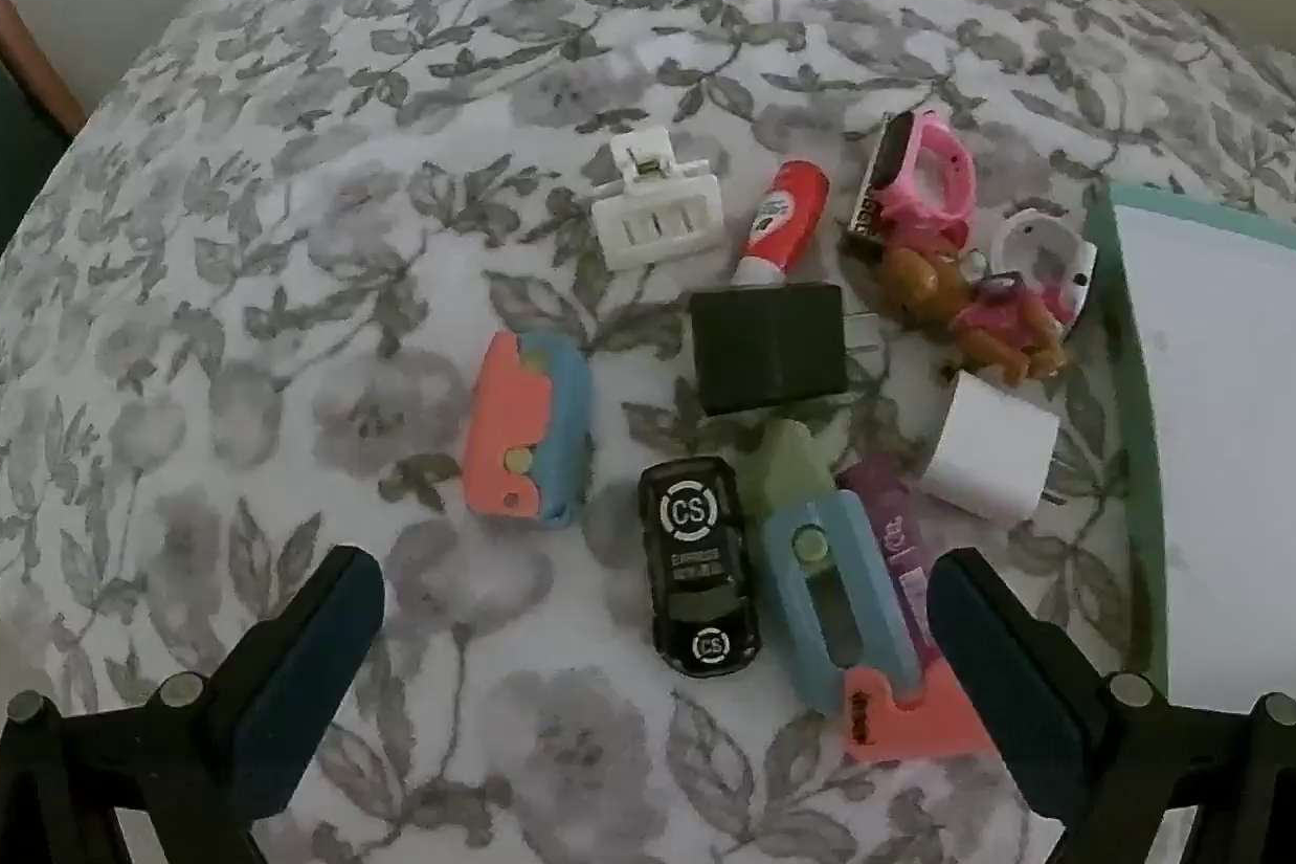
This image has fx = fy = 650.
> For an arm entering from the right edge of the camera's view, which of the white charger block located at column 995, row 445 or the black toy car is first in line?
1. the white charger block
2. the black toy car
1
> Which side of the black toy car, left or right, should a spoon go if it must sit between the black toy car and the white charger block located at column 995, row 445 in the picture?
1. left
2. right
2
